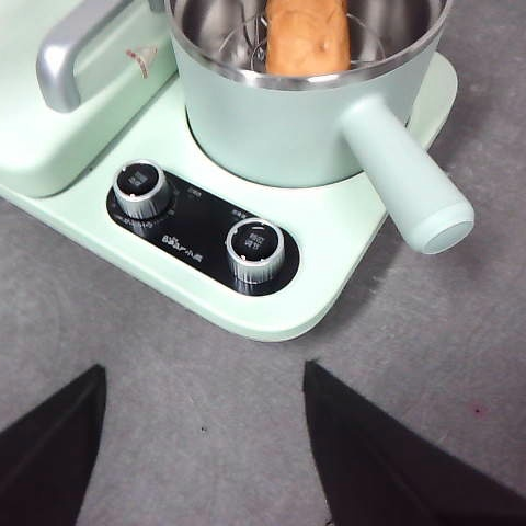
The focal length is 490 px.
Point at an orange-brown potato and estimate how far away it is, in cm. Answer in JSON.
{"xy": [308, 36], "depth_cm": 27.6}
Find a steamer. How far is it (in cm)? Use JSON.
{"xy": [281, 111], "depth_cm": 26.2}
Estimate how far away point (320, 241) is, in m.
0.298
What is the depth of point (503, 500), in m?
0.067
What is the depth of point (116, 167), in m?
0.344
